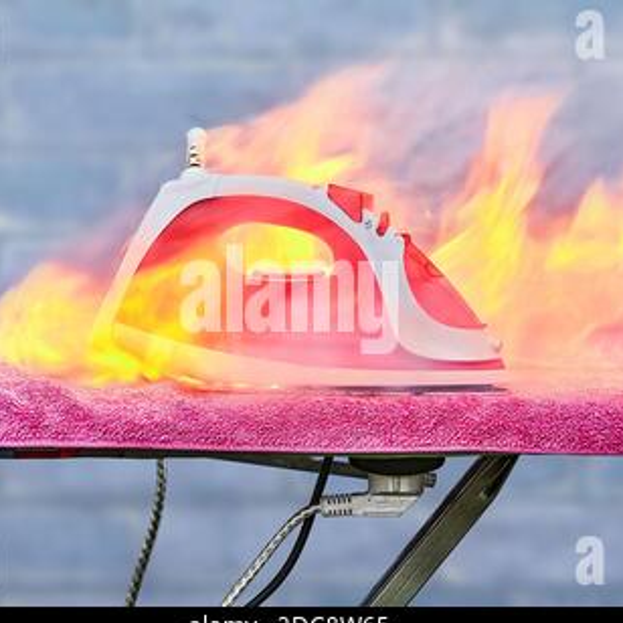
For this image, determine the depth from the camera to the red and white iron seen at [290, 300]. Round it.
5 ft
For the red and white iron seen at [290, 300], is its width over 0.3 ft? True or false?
True
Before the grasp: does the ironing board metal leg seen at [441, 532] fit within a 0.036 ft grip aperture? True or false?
False
